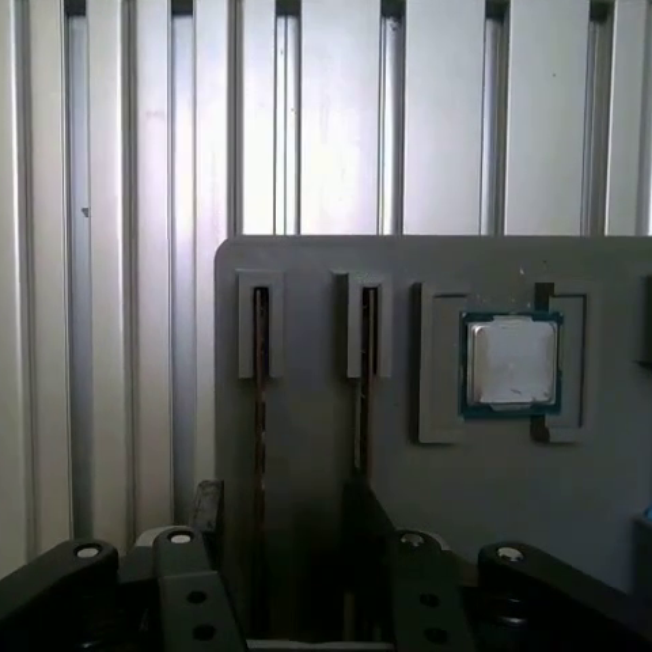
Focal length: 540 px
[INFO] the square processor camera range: 7 inches.
